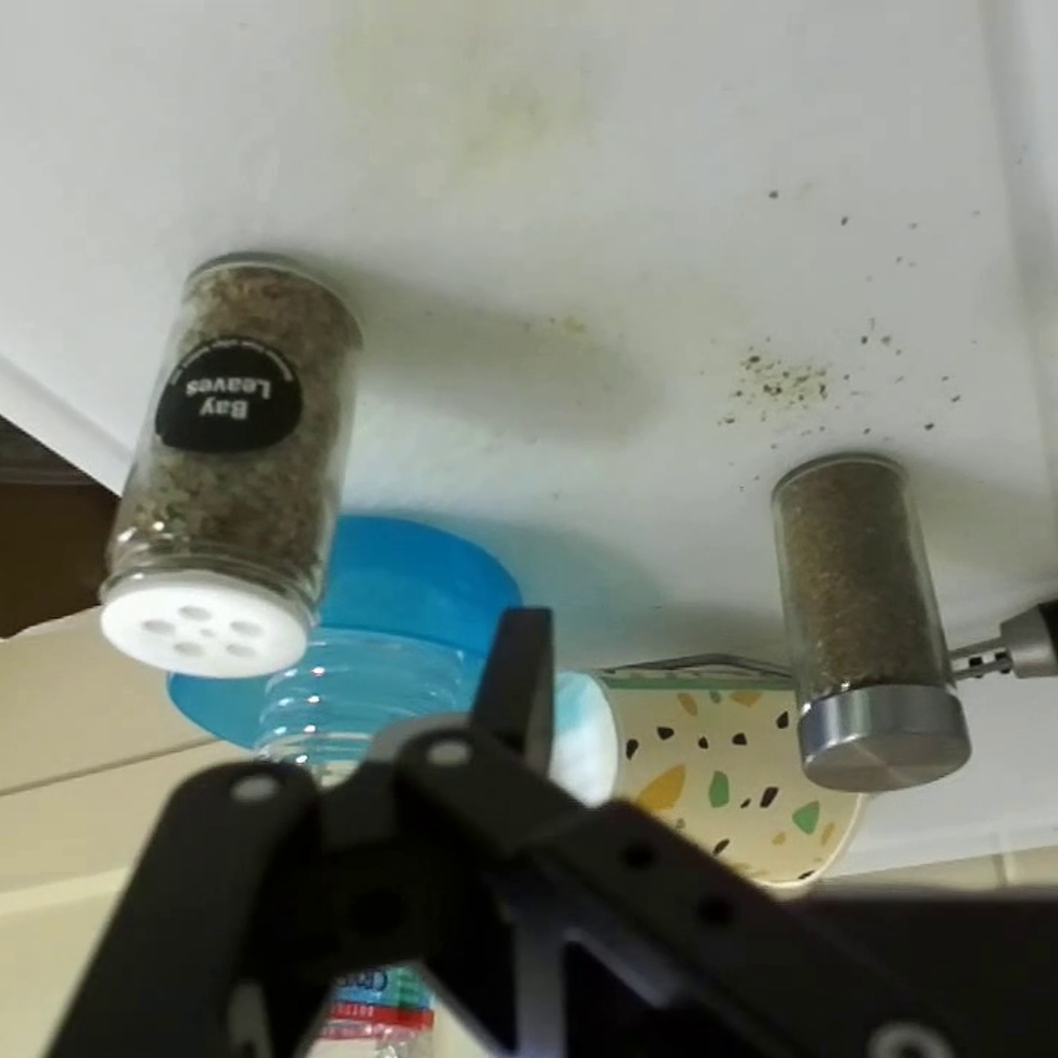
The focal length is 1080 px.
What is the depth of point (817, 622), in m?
0.297
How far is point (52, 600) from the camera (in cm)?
57.7
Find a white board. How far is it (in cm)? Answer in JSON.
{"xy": [600, 190], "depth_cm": 23.5}
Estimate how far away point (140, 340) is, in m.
0.272
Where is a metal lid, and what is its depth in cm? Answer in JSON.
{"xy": [885, 738], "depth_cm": 27.4}
